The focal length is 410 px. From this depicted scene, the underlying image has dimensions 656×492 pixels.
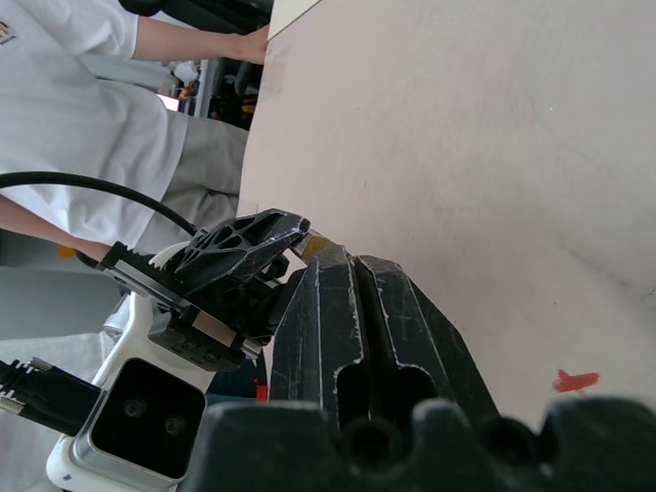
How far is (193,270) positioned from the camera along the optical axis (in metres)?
0.161

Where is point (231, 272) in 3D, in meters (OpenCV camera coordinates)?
(-0.033, 0.010, 0.145)

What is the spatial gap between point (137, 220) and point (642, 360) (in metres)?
0.845

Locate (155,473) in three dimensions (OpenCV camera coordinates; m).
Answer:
(-0.061, 0.083, 0.146)

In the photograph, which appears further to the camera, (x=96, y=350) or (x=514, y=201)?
(x=96, y=350)

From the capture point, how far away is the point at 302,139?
44.2 cm

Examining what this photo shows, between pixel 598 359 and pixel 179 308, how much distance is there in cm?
15.9

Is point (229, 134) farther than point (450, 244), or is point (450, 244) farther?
point (229, 134)

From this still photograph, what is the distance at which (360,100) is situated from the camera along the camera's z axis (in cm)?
33.4

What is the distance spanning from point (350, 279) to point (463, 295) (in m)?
0.147

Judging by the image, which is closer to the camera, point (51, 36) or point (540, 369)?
point (540, 369)

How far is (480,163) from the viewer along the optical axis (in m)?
0.207

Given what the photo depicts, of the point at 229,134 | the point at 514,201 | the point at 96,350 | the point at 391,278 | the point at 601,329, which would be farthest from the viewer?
the point at 229,134

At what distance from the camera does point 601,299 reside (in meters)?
0.145

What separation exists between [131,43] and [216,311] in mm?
841

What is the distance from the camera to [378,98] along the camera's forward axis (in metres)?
0.307

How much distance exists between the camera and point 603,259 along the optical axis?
0.146 meters

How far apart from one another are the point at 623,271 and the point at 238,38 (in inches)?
34.75

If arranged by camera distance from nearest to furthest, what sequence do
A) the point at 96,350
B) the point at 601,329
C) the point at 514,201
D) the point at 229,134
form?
the point at 601,329, the point at 514,201, the point at 96,350, the point at 229,134

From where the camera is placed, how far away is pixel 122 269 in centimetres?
15.9

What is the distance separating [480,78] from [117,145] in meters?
0.803

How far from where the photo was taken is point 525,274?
0.572 feet

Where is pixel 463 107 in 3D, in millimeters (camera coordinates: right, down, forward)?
(78, -77, 223)
